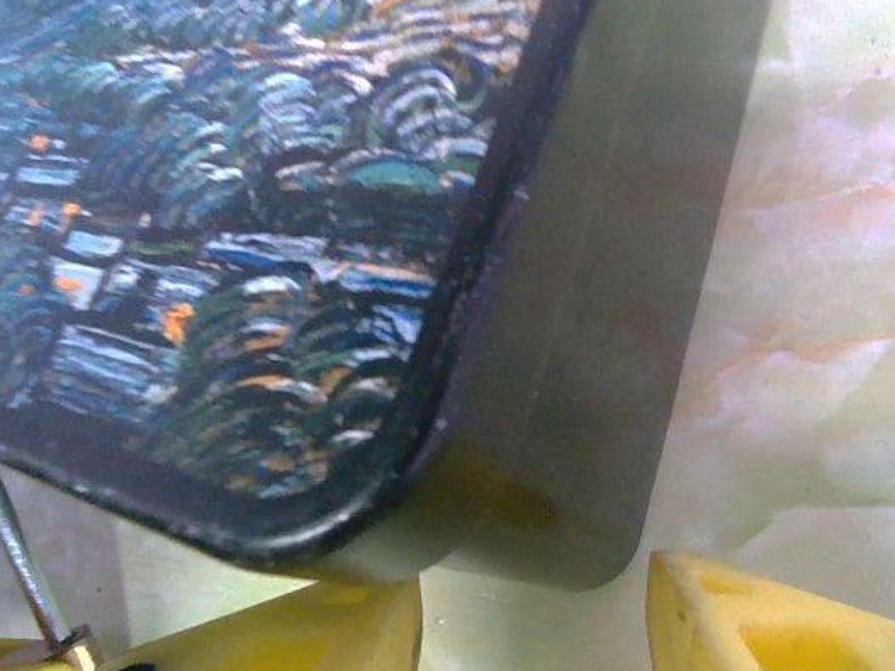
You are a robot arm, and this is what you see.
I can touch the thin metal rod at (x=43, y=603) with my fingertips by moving 10.0 centimeters to the left, 3.5 centimeters down and 2.9 centimeters forward.
